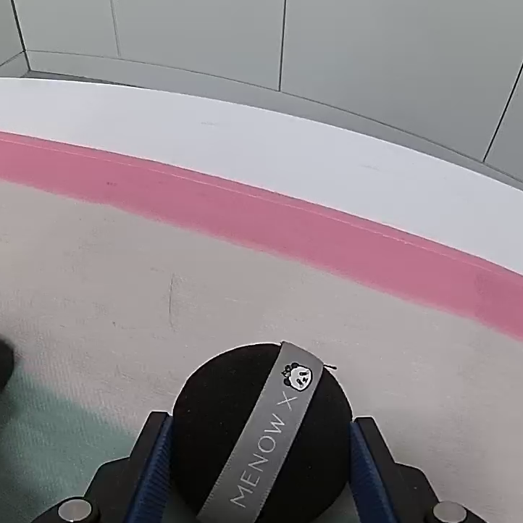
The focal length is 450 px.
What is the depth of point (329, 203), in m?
0.173
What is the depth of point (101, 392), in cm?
12.7
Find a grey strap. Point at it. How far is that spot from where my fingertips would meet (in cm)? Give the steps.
Where the fingertips would meet: at (259, 434), depth ≈ 12.9 cm
Grey strap: at (236, 500), depth ≈ 10.0 cm
Forward = object depth - fingertip depth = 10.0 - 12.9 = -2.9 cm
Right of the fingertips ≈ -0.6 cm
Down from the fingertips ≈ 0.9 cm
Straight-line distance = √(forward² + right² + down²) = √((-2.9)² + (-0.6)² + 0.9²) = 3.1 cm
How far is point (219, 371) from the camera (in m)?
0.118
